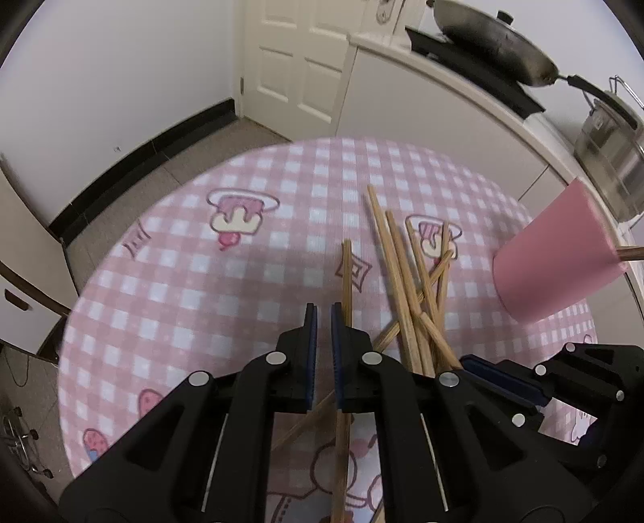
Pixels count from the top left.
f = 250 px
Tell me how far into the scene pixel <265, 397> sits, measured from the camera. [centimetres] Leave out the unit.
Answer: 6.2
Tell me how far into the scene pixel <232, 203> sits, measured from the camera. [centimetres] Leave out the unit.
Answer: 17.1
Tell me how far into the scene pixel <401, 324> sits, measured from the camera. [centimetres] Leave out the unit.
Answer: 13.6
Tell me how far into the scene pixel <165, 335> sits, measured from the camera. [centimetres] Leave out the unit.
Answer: 11.6
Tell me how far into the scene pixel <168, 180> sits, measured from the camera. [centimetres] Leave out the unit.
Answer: 105.1
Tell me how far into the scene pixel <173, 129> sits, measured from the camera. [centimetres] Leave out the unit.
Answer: 112.2
